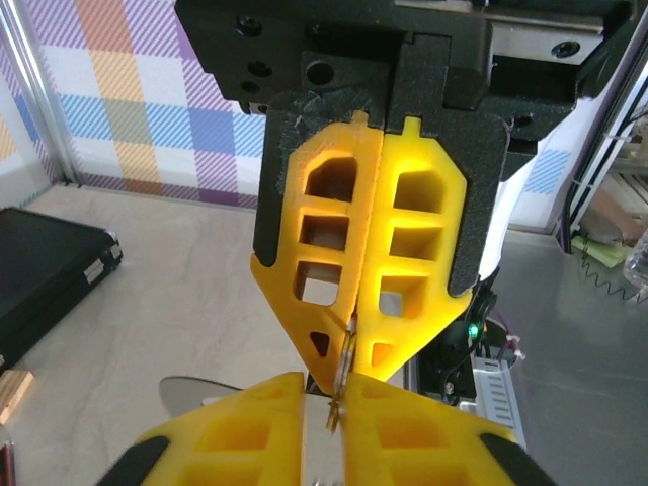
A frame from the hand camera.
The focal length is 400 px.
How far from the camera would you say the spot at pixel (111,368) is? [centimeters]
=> 49.3 cm
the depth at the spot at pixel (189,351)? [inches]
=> 20.4 in
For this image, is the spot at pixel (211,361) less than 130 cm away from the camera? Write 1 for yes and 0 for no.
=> 1
